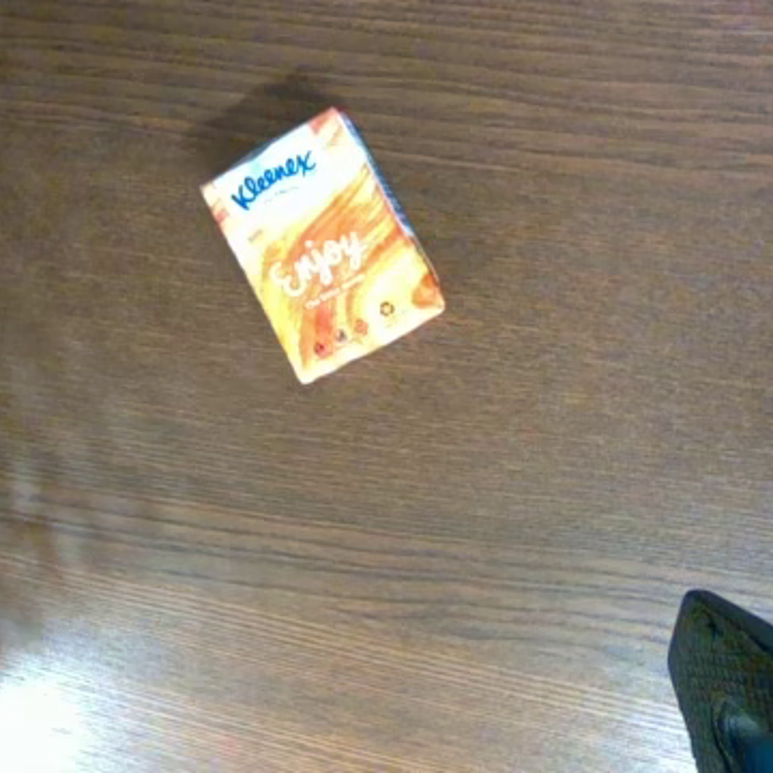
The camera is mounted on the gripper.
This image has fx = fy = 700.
1. Measured only along the gripper's pointing direction, how far away from the fingertips is the orange tissue pack located at x=323, y=243, in m? Just the number.
0.150
2. What side-to-side motion aligns the claw with the orange tissue pack located at x=323, y=243, in m?
0.003 left
